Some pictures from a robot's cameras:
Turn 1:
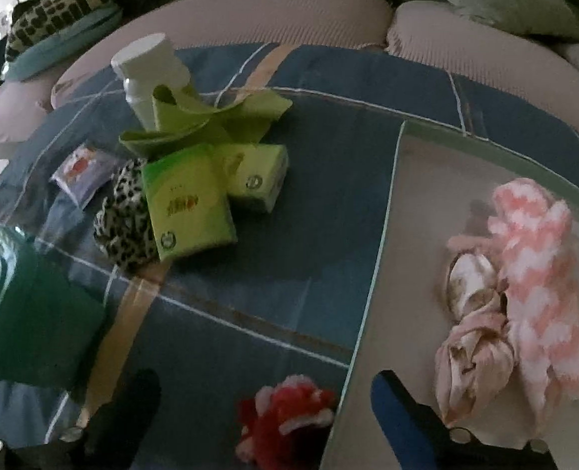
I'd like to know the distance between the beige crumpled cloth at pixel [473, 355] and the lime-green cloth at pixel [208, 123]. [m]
0.214 m
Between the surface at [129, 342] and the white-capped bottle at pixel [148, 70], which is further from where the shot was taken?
the white-capped bottle at pixel [148, 70]
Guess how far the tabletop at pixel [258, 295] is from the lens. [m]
0.171 m
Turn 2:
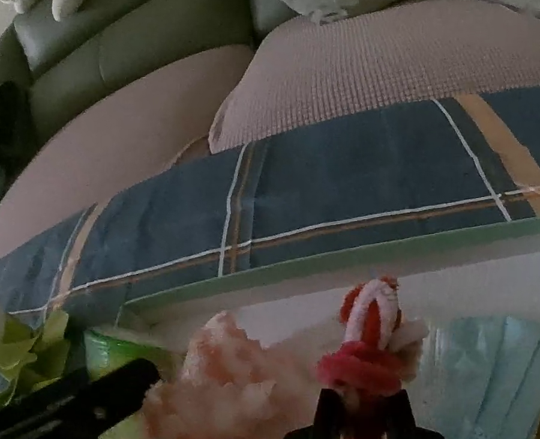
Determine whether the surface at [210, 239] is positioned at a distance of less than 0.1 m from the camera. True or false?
false
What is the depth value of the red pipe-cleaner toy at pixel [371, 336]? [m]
0.104 m
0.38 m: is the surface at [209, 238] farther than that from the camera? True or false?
false
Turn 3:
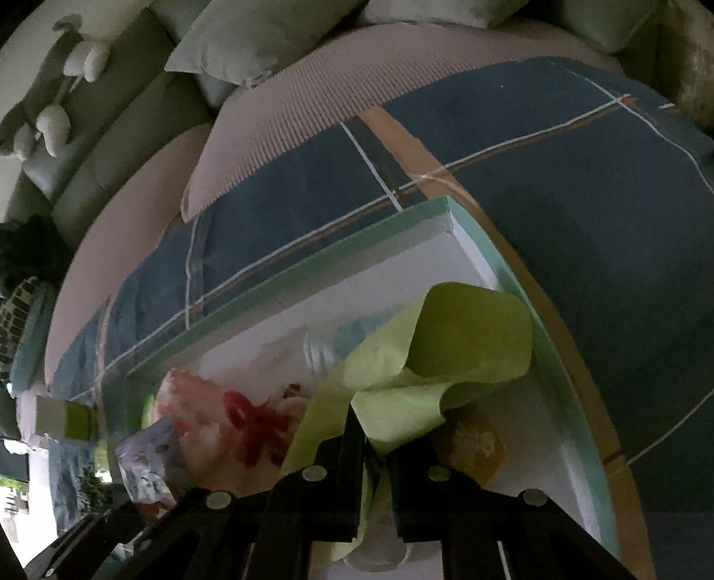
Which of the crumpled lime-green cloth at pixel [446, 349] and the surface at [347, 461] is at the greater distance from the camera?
the crumpled lime-green cloth at pixel [446, 349]
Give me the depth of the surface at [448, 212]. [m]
0.170 m
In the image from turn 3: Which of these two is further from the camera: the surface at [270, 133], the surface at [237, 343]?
the surface at [270, 133]
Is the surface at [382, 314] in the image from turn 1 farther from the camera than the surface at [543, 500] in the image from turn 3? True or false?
true
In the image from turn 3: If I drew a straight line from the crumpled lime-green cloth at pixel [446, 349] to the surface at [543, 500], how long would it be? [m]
0.069 m
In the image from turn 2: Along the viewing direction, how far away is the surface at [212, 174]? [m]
0.360 m
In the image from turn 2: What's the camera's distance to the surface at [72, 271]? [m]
0.358 m
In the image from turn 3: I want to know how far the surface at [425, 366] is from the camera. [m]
0.110 m
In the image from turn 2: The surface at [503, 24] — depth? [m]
0.409 m
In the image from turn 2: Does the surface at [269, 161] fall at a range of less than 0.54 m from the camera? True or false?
true
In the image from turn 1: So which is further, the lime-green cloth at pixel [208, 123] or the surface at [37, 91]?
the surface at [37, 91]
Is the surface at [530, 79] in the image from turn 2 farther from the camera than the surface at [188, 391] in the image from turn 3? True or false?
true
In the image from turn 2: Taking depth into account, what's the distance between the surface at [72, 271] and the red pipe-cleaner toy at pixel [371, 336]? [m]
0.355 m
